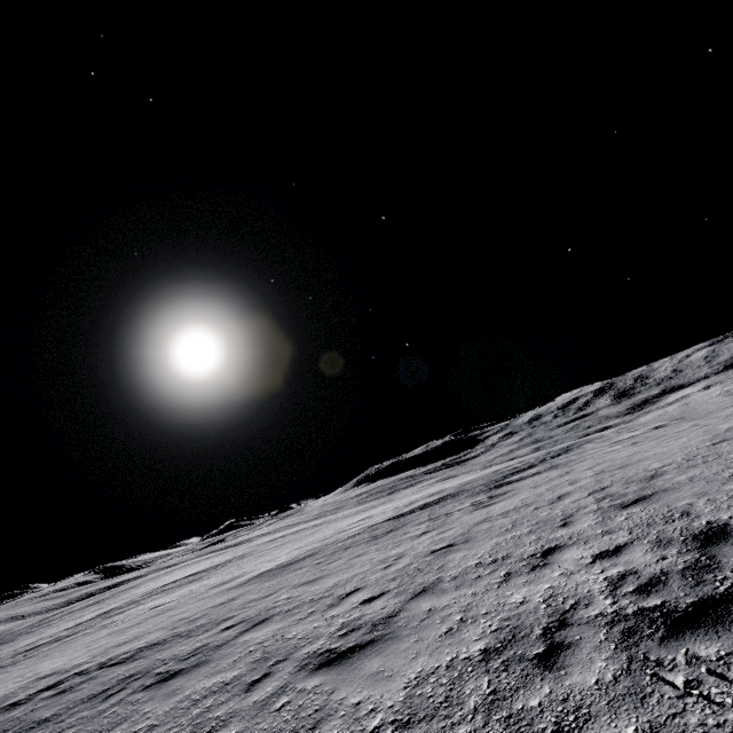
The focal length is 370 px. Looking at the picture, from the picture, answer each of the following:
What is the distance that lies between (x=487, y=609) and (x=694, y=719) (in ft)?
8.62

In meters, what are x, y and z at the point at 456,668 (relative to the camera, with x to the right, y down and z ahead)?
(0.93, 3.13, 3.80)

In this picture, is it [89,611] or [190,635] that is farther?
[89,611]

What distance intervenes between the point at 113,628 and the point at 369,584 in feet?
50.3

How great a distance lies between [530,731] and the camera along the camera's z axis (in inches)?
108

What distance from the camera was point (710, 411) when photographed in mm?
15664

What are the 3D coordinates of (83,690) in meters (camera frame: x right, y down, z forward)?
(-6.18, 7.05, 7.99)

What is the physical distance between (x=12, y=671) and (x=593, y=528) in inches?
855

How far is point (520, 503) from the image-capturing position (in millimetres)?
10422

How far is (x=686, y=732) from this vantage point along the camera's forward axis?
7.54 feet

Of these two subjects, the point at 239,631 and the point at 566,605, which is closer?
the point at 566,605

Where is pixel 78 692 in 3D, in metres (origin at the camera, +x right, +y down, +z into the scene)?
(-6.25, 7.07, 7.95)

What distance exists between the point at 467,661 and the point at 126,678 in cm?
790

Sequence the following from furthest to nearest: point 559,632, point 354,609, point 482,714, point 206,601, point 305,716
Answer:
1. point 206,601
2. point 354,609
3. point 305,716
4. point 559,632
5. point 482,714

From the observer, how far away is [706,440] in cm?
985

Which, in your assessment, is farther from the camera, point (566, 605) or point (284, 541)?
point (284, 541)

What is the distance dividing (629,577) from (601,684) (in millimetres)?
1809

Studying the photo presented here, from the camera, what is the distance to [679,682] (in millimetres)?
2660

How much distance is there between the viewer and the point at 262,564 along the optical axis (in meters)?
19.5

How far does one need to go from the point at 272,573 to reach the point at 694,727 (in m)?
15.2

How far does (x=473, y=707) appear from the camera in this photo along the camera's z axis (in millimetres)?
3184

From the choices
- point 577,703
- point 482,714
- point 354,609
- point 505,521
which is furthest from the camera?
point 505,521

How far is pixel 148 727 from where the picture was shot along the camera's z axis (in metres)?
5.10
